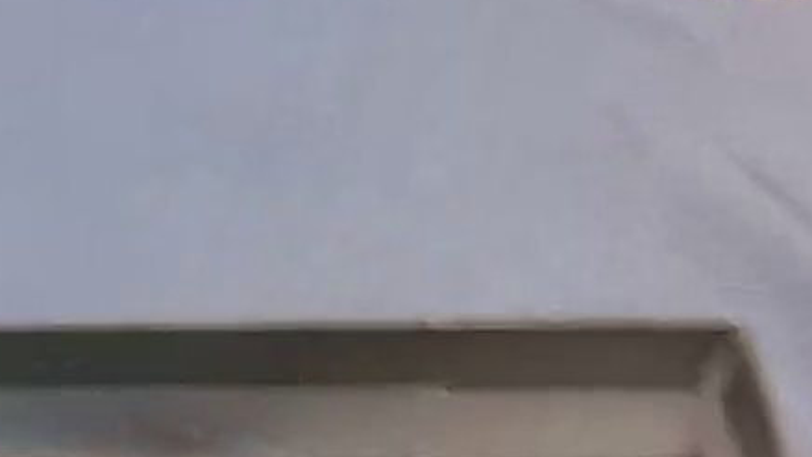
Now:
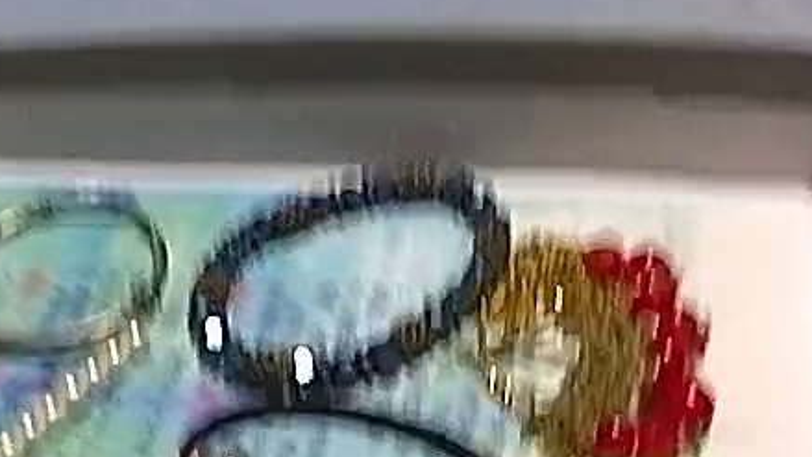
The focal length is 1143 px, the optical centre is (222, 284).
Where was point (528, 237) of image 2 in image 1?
out of view
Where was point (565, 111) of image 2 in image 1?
[337, 403]
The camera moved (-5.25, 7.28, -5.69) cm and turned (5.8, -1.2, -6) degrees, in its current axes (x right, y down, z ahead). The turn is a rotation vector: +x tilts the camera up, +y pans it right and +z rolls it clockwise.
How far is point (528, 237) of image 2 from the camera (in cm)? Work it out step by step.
In image 1: out of view, so can't triangulate
Estimated depth ≈ 22.3 cm
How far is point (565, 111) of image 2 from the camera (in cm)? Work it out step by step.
In image 1: (337, 403)
Lens distortion: too large to triangulate
Estimated depth ≈ 22.6 cm
